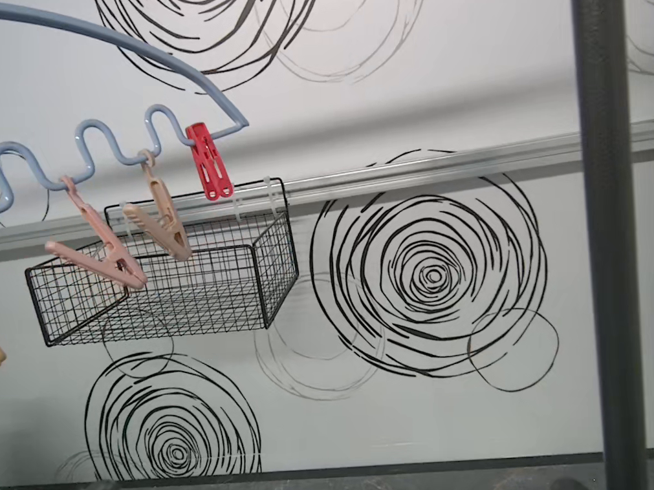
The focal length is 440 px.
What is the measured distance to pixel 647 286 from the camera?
550 millimetres

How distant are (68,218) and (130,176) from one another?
0.357ft

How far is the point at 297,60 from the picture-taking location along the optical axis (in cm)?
54.0

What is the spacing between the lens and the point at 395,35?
51.3 centimetres

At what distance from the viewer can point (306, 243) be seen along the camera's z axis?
2.035 ft

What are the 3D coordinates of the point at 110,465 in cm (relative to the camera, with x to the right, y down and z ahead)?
(-37.4, 35.7, 76.2)

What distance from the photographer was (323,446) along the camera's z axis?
26.77 inches

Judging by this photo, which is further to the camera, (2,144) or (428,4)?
(2,144)

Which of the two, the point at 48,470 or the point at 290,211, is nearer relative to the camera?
the point at 290,211

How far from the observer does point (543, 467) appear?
56.0cm

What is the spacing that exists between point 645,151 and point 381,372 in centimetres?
43.6

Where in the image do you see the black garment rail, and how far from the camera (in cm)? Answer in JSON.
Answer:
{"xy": [601, 194], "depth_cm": 15.8}

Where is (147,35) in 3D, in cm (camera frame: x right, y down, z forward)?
(-23.1, -25.2, 56.3)

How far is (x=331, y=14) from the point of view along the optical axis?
51.8cm

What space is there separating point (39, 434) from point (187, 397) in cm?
29.8

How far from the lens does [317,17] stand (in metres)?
0.522

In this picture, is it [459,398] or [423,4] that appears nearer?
[423,4]

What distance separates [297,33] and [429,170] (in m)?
0.226
